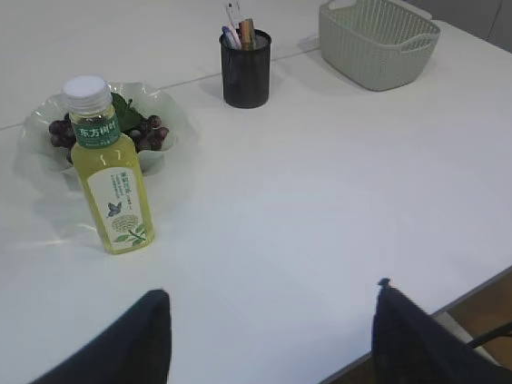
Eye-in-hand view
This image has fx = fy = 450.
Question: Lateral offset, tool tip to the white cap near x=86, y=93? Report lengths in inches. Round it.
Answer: left 6

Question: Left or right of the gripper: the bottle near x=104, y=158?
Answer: left

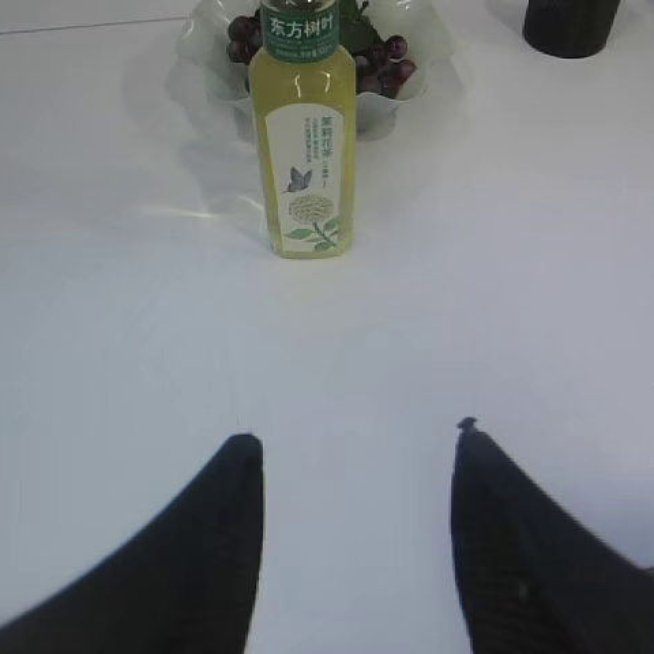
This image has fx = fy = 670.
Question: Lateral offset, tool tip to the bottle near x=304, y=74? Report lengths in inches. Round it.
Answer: left 1

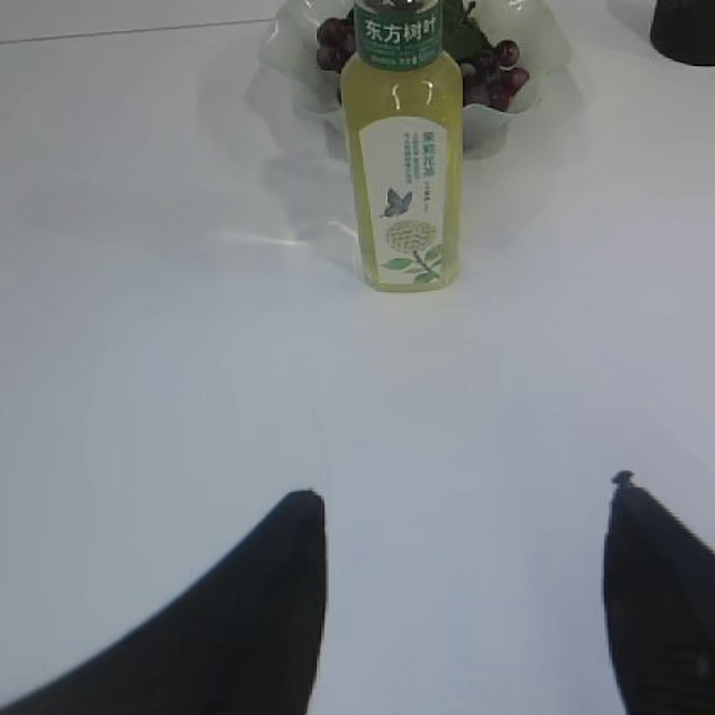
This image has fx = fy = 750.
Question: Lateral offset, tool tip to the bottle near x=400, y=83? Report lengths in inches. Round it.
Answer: left 1

